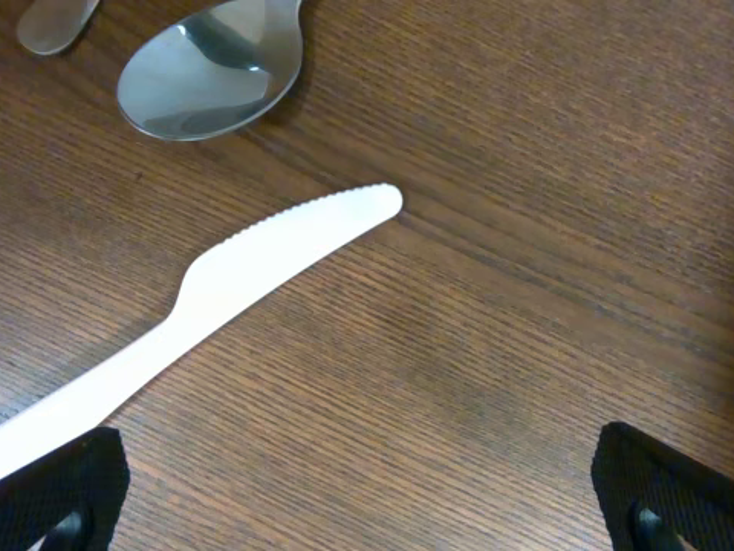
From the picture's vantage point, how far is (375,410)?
0.159m

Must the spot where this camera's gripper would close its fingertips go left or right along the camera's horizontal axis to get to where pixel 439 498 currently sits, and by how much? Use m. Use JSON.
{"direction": "right", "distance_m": 0.024}

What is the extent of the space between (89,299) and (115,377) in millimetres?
27

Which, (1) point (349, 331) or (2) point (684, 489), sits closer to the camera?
(2) point (684, 489)

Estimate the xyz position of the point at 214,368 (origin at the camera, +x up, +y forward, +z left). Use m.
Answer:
(-0.030, 0.161, 0.049)

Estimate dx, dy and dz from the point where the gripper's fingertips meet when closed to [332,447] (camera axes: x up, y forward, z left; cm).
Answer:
(-2.1, 6.4, 1.0)

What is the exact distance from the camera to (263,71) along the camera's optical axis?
154 millimetres

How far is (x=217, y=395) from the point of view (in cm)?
16.0

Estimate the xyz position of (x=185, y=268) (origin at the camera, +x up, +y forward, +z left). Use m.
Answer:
(0.002, 0.163, 0.060)

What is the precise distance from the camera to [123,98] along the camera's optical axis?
0.141 metres

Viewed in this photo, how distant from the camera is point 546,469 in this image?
15.8 cm

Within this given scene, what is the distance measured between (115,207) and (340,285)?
7.9 centimetres

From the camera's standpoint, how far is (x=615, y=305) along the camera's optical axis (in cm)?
16.1

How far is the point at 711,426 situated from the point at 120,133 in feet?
0.711

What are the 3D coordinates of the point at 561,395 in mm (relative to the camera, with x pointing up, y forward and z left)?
(-39, 159, -63)

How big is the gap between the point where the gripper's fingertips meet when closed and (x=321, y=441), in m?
0.068

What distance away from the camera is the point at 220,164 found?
16.5cm

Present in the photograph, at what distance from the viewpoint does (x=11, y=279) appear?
6.41 inches

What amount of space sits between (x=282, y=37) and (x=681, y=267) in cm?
14.9

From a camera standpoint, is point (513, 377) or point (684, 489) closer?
point (684, 489)

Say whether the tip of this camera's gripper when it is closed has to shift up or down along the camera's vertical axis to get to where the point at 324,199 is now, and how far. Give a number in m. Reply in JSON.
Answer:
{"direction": "up", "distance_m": 0.059}

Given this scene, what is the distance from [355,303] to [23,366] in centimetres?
11.1

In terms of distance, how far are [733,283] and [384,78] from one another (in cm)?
13.3

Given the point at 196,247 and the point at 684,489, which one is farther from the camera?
the point at 196,247

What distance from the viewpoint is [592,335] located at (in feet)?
0.527
